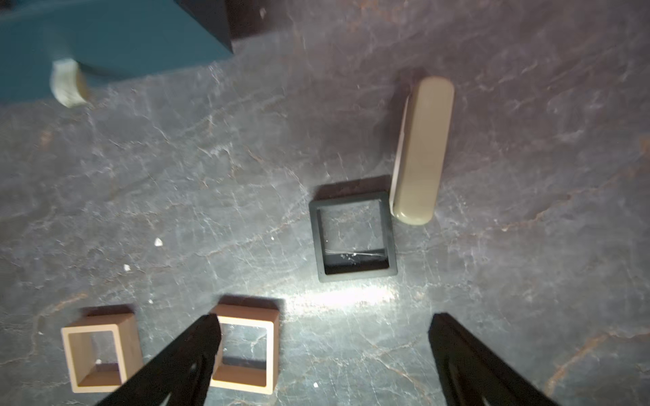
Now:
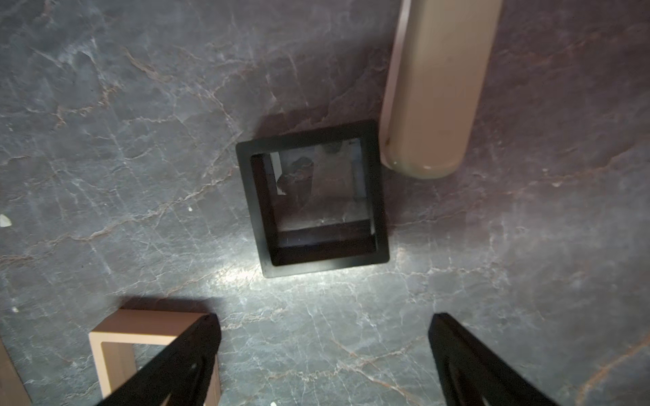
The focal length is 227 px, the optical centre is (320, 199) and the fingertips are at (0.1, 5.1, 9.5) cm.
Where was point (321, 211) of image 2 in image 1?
[353, 242]
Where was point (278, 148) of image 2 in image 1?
[330, 204]
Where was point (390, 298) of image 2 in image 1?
[400, 304]
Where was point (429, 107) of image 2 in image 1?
[414, 189]
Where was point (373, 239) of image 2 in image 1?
[387, 260]
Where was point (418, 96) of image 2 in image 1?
[408, 184]
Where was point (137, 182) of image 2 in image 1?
[242, 220]
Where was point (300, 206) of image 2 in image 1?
[341, 238]
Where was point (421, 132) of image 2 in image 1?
[410, 201]
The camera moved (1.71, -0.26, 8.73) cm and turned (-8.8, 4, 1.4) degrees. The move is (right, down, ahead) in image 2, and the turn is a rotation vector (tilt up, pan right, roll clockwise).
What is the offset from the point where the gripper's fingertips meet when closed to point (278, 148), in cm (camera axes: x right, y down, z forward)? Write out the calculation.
Match in image 1: (330, 204)
Lens distortion: small
Without the rotation = (330, 204) rotated by (8.8, -4, -1.4) degrees = (314, 169)
Parallax in x = 314 - 278 = 36 px
Pixels from centre = 314 - 320 = -6 px
Depth = (focal length * move right - pixels from centre * move ahead) / parallax = (227 * 1.71 - (-6) * 8.73) / 36 = (388.17 - (-52.38)) / 36 = 440.55 / 36 = 12.2 cm
Right of the camera: about -2.3 cm
Down from the camera: about -2.5 cm
Offset = (right, down, depth) - fingertips = (-2.3, -2.5, 12.2) - (0.1, 5.1, 9.5) = (-2.4, -7.6, 2.7) cm
Between the fingers? no
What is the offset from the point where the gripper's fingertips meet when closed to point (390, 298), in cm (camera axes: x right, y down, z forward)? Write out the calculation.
Match in image 1: (400, 304)
Lens distortion: small, but non-square pixels can throw off triangulation
Estimated depth: about 14.7 cm
Right of the camera: about 4.5 cm
Down from the camera: about 6.0 cm
Offset = (right, down, depth) - fingertips = (4.5, 6.0, 14.7) - (0.1, 5.1, 9.5) = (4.4, 0.9, 5.2) cm
Between the fingers? no
